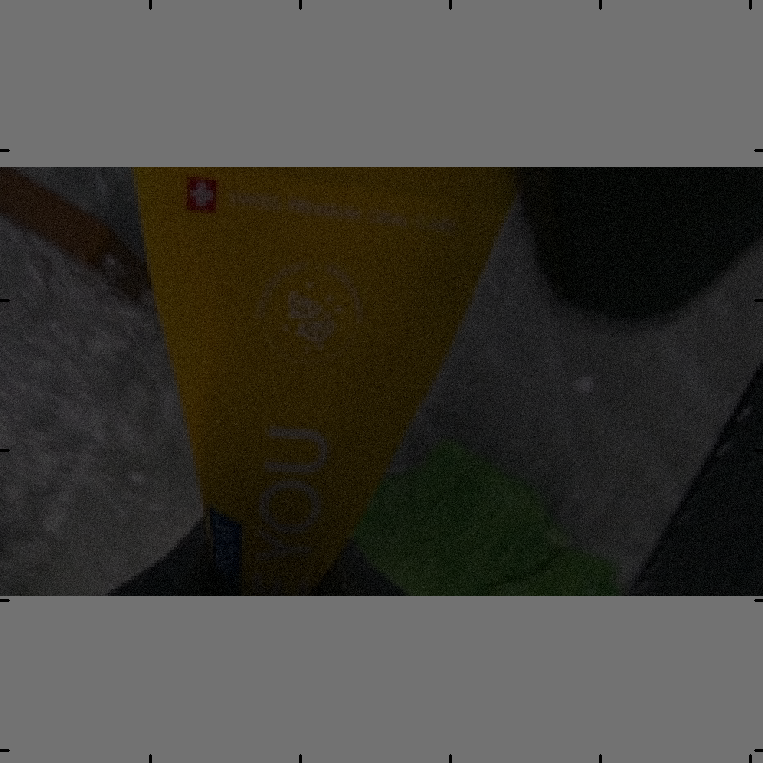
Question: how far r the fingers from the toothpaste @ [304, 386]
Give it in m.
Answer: 0.070

